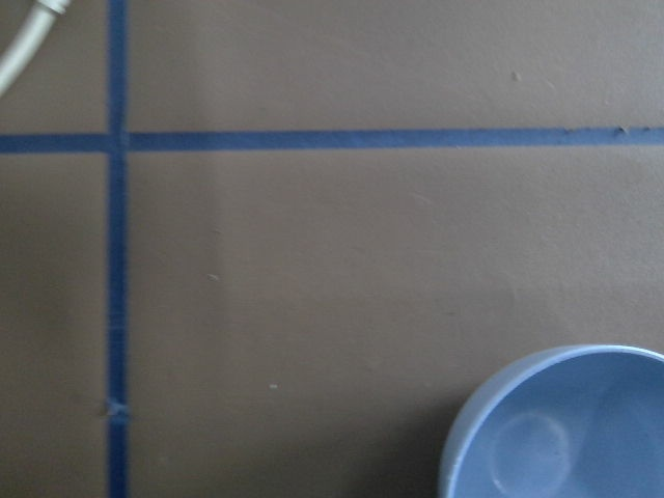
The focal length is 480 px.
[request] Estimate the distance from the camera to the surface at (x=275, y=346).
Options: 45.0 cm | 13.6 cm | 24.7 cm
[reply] 24.7 cm
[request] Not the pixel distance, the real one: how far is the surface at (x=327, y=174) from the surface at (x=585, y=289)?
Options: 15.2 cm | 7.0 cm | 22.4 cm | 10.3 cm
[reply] 15.2 cm
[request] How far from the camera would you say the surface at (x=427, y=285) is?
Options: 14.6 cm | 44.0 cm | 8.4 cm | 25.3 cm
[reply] 25.3 cm
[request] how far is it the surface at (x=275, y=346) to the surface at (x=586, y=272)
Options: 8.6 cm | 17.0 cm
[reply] 17.0 cm
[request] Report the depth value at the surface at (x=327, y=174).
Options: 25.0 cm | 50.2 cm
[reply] 25.0 cm
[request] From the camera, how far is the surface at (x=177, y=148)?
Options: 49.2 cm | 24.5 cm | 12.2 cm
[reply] 24.5 cm
